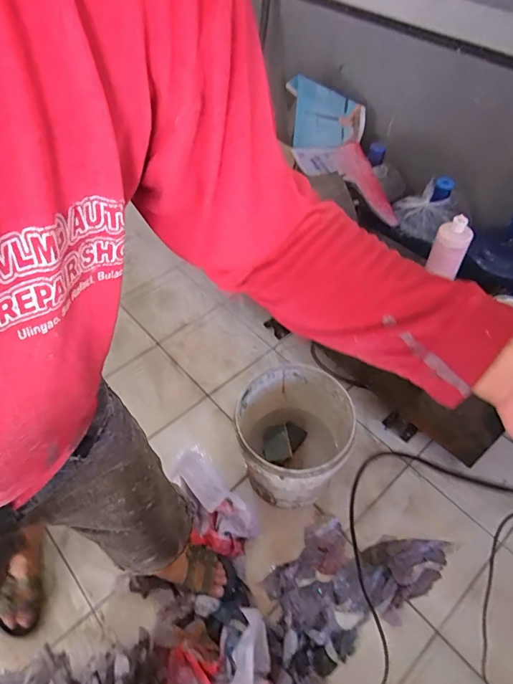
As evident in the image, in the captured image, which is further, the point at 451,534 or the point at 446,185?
the point at 446,185

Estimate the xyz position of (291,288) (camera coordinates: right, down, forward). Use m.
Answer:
(0.029, -0.045, 0.370)

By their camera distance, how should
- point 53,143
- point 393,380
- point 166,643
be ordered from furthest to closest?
point 393,380 → point 166,643 → point 53,143

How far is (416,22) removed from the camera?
138.9 centimetres

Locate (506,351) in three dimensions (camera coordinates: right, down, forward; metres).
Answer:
(0.158, 0.006, 0.279)

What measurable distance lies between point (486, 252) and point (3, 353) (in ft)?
4.58

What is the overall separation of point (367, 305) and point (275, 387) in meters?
0.94

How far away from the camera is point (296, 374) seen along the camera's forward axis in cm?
119.2

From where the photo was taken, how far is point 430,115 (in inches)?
58.24

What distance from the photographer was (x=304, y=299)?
0.37m

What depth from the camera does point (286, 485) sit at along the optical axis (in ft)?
3.50

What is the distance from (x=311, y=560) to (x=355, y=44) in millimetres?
1684

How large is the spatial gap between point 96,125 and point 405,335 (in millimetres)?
237

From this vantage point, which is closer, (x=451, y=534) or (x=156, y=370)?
(x=451, y=534)

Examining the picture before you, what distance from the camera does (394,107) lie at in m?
1.55

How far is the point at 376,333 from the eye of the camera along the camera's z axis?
1.097 ft

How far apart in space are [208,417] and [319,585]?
0.58 meters

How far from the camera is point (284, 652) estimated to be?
3.304 feet

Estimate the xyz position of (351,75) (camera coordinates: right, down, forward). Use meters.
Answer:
(0.348, -0.976, 1.616)

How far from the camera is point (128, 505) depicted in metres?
0.61

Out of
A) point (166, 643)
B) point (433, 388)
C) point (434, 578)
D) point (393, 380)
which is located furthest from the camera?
point (393, 380)

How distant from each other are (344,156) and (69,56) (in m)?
1.59

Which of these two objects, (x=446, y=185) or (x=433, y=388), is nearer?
(x=433, y=388)
